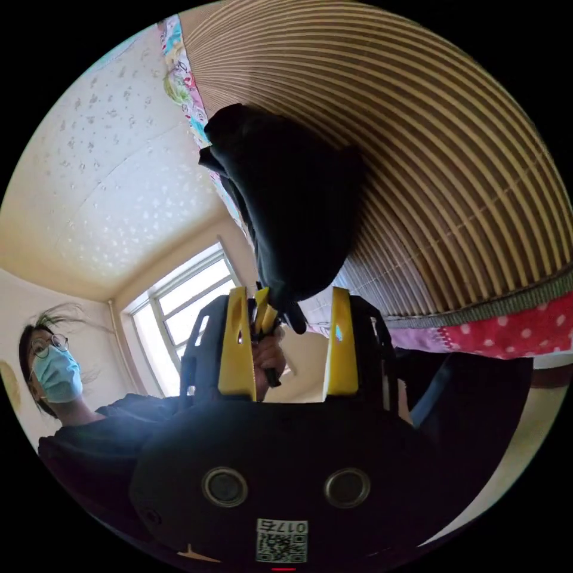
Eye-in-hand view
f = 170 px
please estimate depth for the spot at pixel (305, 385)
Use m.
It's 1.52 meters away.

what depth is the spot at pixel (180, 249) at
Use m.
It's roughly 1.69 meters from the lens.

How far is the spot at pixel (151, 354) from the spot at pixel (305, 385), in m?
About 2.05 meters apart.

Straight-line distance, the spot at pixel (385, 295) to the spot at pixel (180, 249), in m?
That's roughly 2.10 meters.

how far apart the spot at pixel (185, 247) and the spot at pixel (207, 283)
Use m.
0.50 meters

Please tell me the depth of the spot at pixel (173, 370) as seen from the camera. Use m.
Looks like 1.73 meters.

Which is nearer to us in this shot, the spot at pixel (151, 354) or the spot at pixel (385, 295)?
The spot at pixel (385, 295) is nearer the lens.

Estimate depth: the spot at pixel (207, 283). Use m.
Maybe 1.87 meters.

